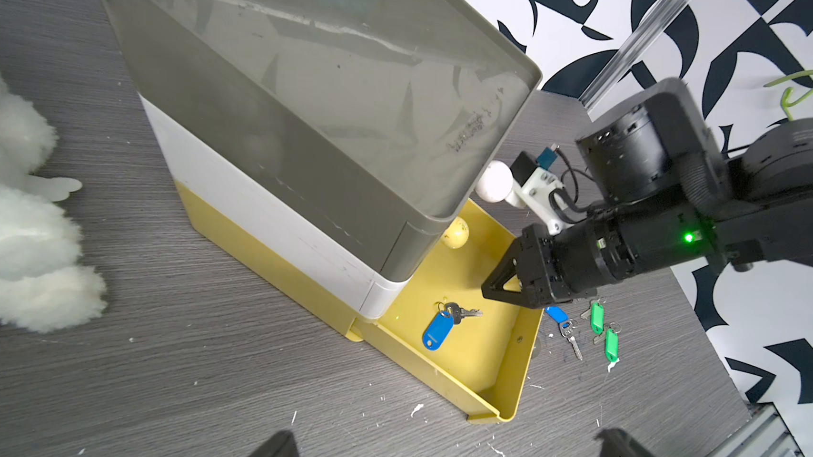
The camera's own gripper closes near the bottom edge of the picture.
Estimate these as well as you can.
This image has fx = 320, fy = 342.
how far to strafe and how far to raise or lower to aim at the white knob @ [493, 185]
Use millimeters. Reply in plain English.

I'd say 36 millimeters right and 34 millimeters up.

Give the along-axis distance from the fingertip plane to the blue tag @ [440, 328]. Use millimeters. Reply in plain English.

About 238 millimeters along the axis.

The white knob @ [493, 185] — how far ahead of the fingertips along the approach axis (millimeters)? Reply in plain English.

That'd be 170 millimeters.

